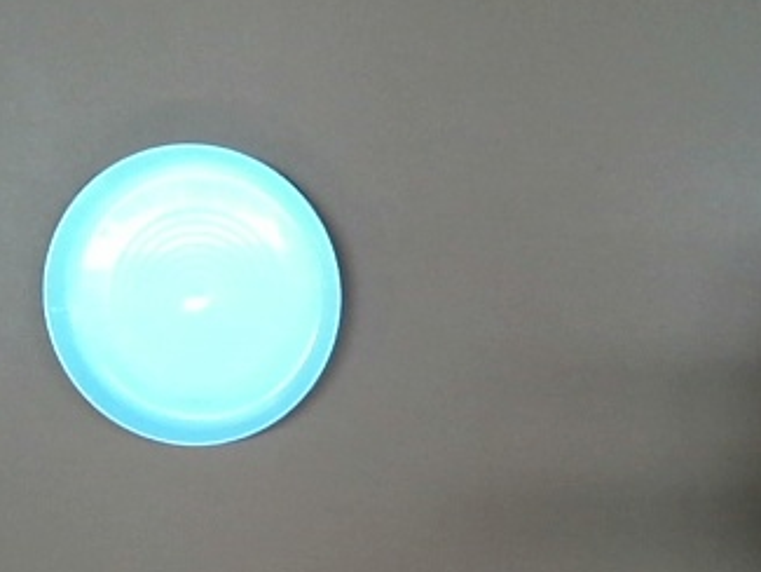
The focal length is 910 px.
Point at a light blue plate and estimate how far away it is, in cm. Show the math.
Pixel: (193, 277)
Edge pixels: (192, 146), (192, 444)
Size in pixels = 444 - 146 = 298 px
Physical size ~ 18.5 cm
Distance from the camera = focal length * physical size / size in pixels = 910 * 18.5 / 298 = 56.5 cm
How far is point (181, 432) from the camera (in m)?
0.579
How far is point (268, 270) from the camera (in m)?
0.572
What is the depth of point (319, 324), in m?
0.572
